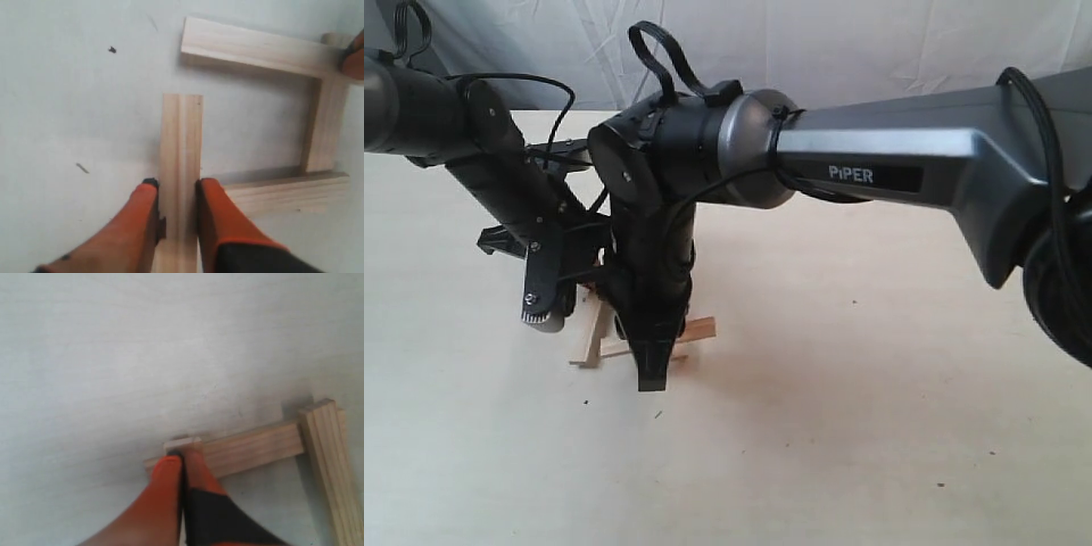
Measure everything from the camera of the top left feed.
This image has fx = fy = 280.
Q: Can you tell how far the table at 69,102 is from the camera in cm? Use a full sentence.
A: The table at 69,102 sits 15.5 centimetres from the camera.
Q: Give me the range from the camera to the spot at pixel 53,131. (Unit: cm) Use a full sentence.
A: The spot at pixel 53,131 is at a depth of 15.7 centimetres.
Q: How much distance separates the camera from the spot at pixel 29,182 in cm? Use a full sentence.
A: As far as I can tell, the spot at pixel 29,182 is 16.2 centimetres from the camera.
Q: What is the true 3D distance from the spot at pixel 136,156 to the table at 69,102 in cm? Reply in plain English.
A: Straight-line distance, the spot at pixel 136,156 to the table at 69,102: 4.8 centimetres.
